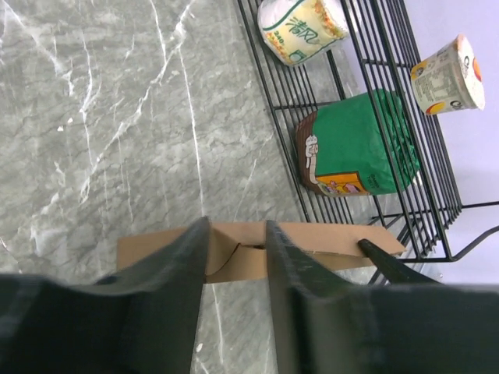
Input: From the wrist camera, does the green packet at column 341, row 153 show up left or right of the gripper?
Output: right
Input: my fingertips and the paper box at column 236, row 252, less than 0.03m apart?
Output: yes
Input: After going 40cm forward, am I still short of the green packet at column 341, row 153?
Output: no
